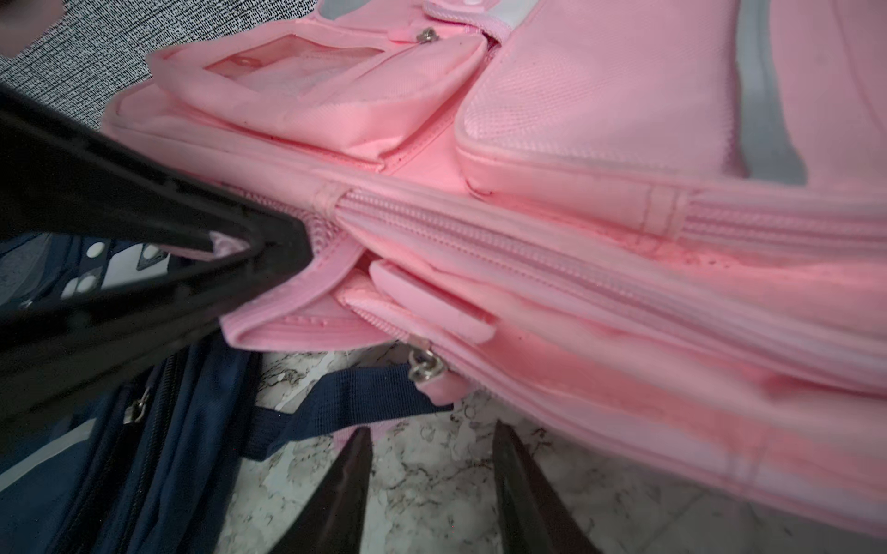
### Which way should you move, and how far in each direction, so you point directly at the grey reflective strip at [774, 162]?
right by 7.3 cm; up by 7.8 cm

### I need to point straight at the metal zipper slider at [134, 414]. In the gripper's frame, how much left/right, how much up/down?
left by 16.3 cm; down by 5.0 cm

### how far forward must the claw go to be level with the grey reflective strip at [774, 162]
0.8 cm

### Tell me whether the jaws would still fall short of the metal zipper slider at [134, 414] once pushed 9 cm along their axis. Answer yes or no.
no

